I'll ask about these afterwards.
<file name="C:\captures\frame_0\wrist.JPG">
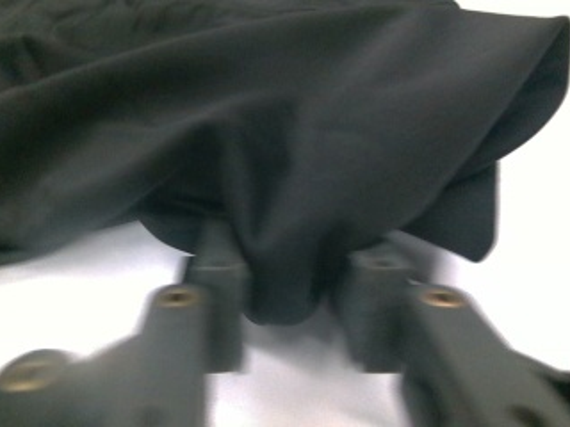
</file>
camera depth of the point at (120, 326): 8.4 cm.
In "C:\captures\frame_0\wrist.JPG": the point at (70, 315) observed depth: 9.9 cm.
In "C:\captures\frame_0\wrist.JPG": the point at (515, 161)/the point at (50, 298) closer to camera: The point at (50, 298).
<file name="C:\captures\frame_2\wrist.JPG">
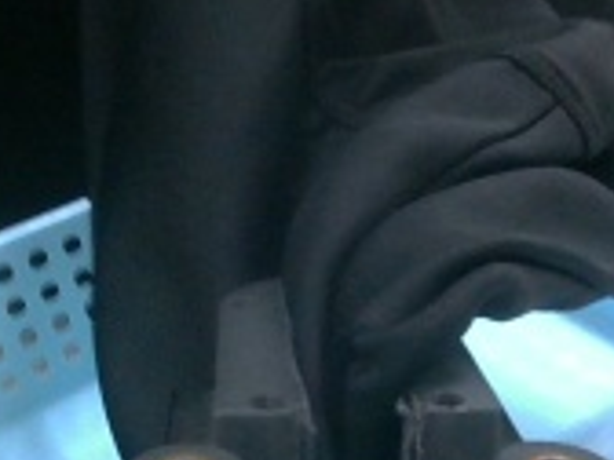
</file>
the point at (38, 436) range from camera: 32.7 cm.
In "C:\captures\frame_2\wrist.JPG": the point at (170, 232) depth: 14.3 cm.
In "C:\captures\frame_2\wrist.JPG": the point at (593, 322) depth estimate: 34.1 cm.
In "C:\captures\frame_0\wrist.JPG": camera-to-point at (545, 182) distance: 13.8 cm.
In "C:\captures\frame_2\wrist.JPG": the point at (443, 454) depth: 7.9 cm.
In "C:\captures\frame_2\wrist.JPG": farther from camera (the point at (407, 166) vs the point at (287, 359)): The point at (407, 166).
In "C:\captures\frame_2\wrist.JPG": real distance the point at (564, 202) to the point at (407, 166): 2.1 cm.
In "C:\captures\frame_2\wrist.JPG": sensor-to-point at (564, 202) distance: 11.0 cm.
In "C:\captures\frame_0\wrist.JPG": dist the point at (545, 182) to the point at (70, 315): 15.5 cm.
